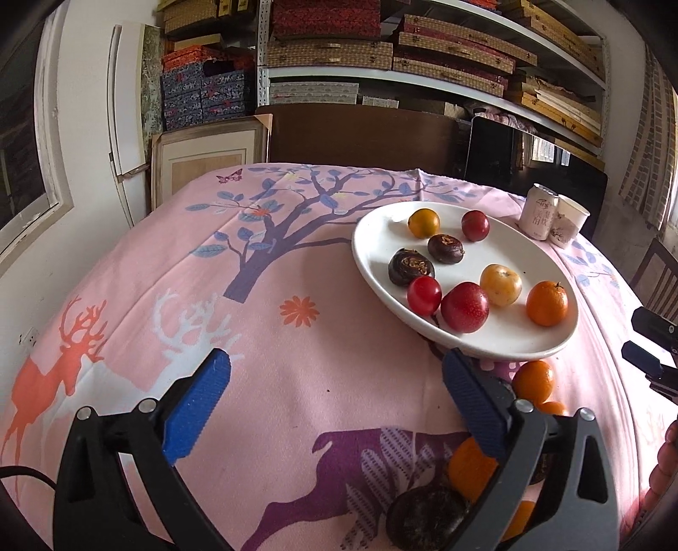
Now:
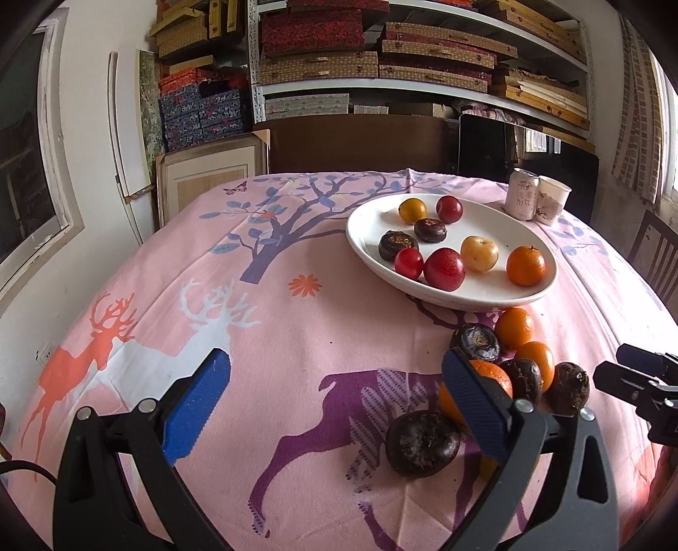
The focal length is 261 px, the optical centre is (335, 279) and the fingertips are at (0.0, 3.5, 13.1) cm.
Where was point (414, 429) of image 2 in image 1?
[420, 509]
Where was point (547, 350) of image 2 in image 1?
[563, 409]
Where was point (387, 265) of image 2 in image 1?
[396, 292]
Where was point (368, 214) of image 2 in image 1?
[376, 223]
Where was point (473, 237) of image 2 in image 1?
[496, 266]
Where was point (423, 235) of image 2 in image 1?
[438, 255]
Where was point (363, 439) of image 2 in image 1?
[361, 509]
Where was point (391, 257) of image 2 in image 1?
[403, 283]
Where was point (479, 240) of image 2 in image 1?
[502, 270]
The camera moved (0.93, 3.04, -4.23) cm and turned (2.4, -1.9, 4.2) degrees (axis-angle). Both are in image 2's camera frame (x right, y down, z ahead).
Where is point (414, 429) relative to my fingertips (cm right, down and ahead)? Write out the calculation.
In image 1: (420, 509)
Lens distortion: too large to triangulate
Depth by eye ~ 11.9 cm
Right of the camera ~ 4.3 cm
Down from the camera ~ 8.1 cm
From the fingertips = (right, down, depth) - fingertips = (4.3, 8.1, 11.9) - (0.0, 3.5, 13.1) = (4.3, 4.6, -1.2) cm
If I closed now, would that point be between the fingertips? no
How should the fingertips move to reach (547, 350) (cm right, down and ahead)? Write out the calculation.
In image 1: (563, 409)
Lens distortion: too large to triangulate
Depth by eye ~ 13.6 cm
Right of the camera ~ 15.2 cm
Down from the camera ~ 5.1 cm
From the fingertips = (right, down, depth) - fingertips = (15.2, 5.1, 13.6) - (0.0, 3.5, 13.1) = (15.2, 1.6, 0.5) cm
If I closed now, would that point be between the fingertips? no
